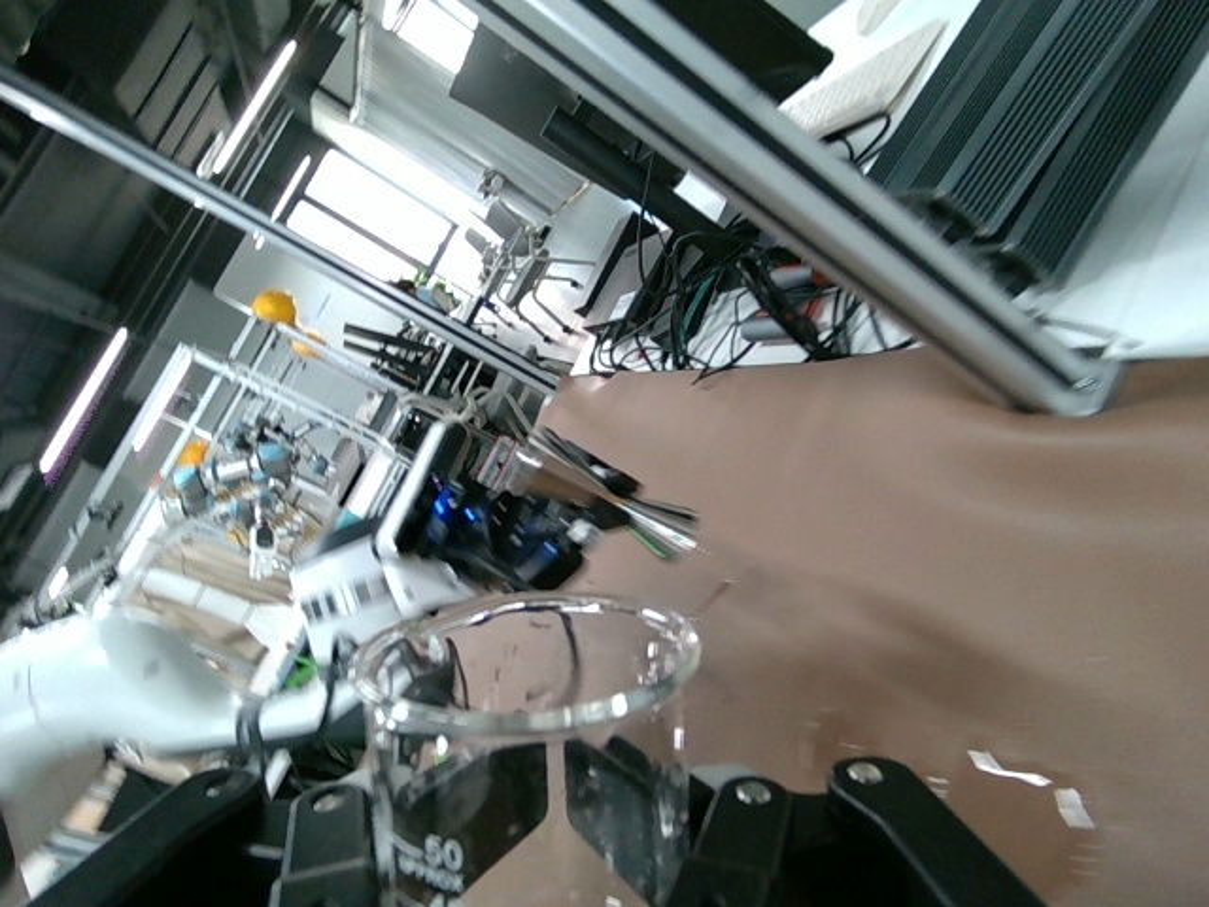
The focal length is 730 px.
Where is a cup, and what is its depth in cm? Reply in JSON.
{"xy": [526, 726], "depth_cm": 10.2}
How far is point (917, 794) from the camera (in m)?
0.101
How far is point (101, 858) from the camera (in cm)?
8.7
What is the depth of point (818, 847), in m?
0.099
